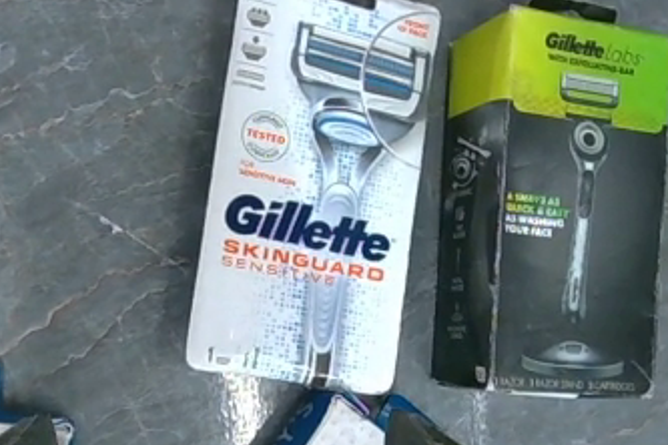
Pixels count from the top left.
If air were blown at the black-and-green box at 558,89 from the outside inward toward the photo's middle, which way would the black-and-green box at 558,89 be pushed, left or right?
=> left
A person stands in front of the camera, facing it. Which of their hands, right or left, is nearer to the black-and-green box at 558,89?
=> left
